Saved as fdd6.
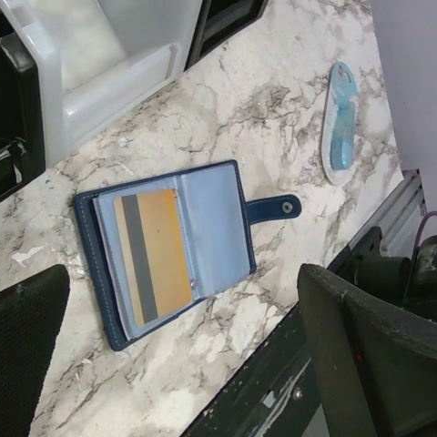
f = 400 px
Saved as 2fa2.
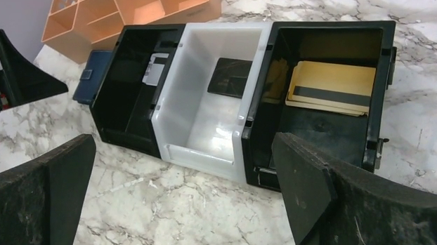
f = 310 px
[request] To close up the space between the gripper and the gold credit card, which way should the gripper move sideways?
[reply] right
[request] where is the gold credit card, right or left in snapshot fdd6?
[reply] left
